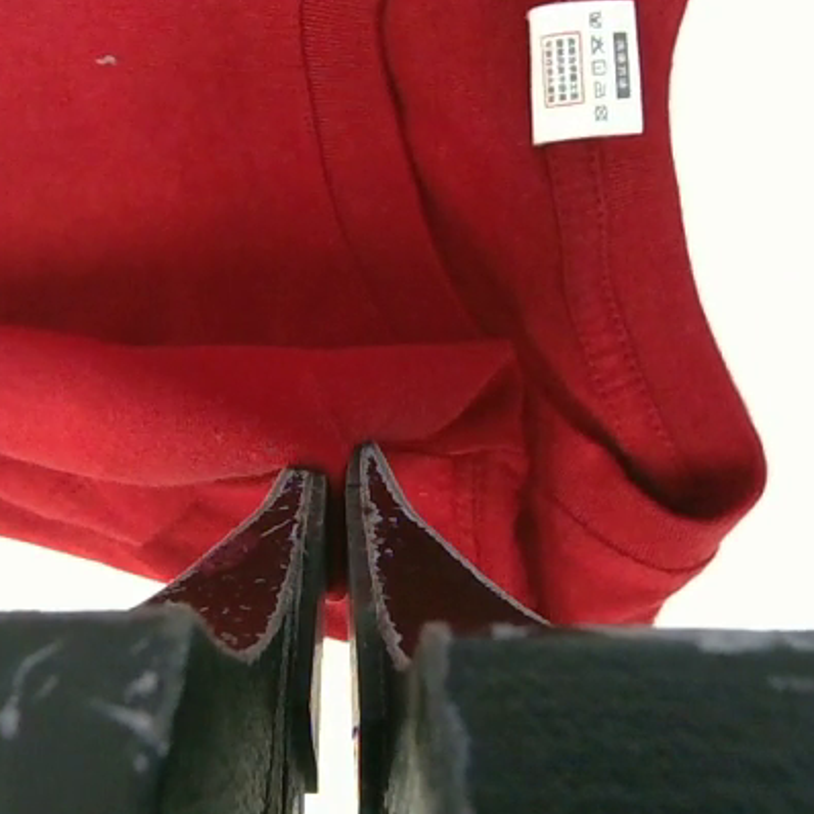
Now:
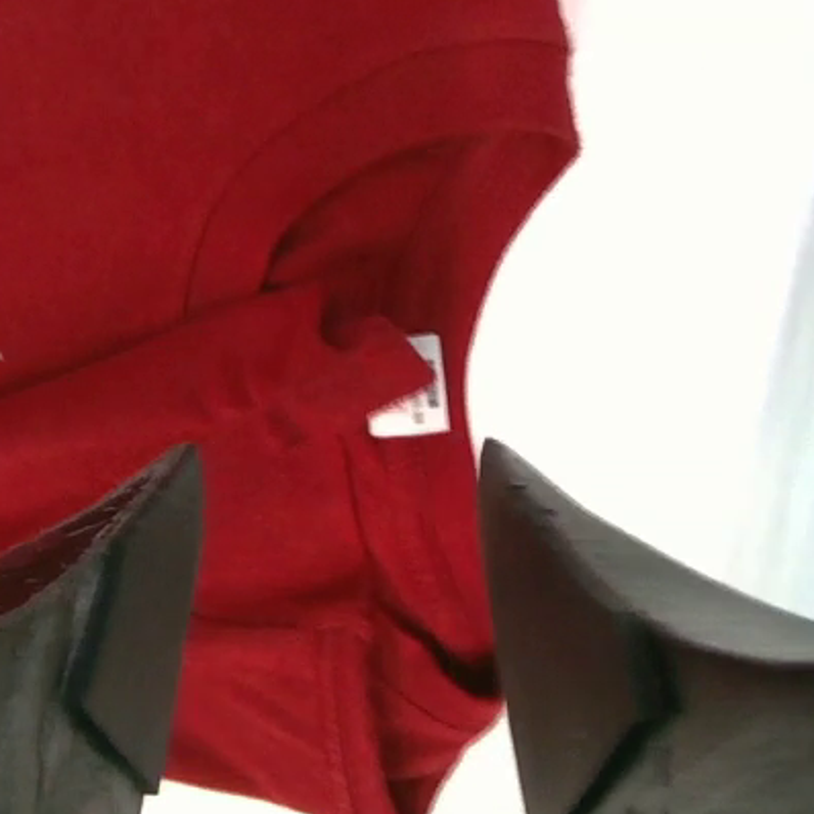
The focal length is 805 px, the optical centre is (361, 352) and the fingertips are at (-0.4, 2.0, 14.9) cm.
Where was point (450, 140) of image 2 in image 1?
out of view
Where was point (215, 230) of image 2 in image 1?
out of view
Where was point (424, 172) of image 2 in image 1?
out of view
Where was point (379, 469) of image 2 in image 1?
[544, 195]
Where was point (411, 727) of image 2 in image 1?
[587, 561]
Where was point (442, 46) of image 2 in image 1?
out of view
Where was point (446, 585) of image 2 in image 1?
[634, 375]
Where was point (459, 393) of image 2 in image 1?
[658, 84]
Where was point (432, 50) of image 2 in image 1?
out of view
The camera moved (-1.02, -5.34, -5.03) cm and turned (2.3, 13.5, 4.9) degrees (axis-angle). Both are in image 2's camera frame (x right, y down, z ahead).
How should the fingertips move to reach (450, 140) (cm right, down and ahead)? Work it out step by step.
In image 1: out of view, so can't triangulate
Depth by eye ≈ 18.8 cm
Right of the camera = (x - centre x) × depth / focal length = (450 - 361) × 18.8 / 805 = 2.1 cm
Down from the camera = (y - centre y) × depth / focal length = (140 - 352) × 18.8 / 805 = -5.0 cm
Offset = (right, down, depth) - fingertips = (2.1, -5.0, 18.8) - (-0.4, 2.0, 14.9) = (2.5, -7.0, 3.9) cm
Between the fingers? no
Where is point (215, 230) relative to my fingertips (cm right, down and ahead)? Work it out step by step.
In image 1: out of view, so can't triangulate
Depth by eye ≈ 20.5 cm
Right of the camera = (x - centre x) × depth / focal length = (215 - 361) × 20.5 / 805 = -3.7 cm
Down from the camera = (y - centre y) × depth / focal length = (230 - 352) × 20.5 / 805 = -3.1 cm
Offset = (right, down, depth) - fingertips = (-3.7, -3.1, 20.5) - (-0.4, 2.0, 14.9) = (-3.3, -5.1, 5.6) cm
Between the fingers? no
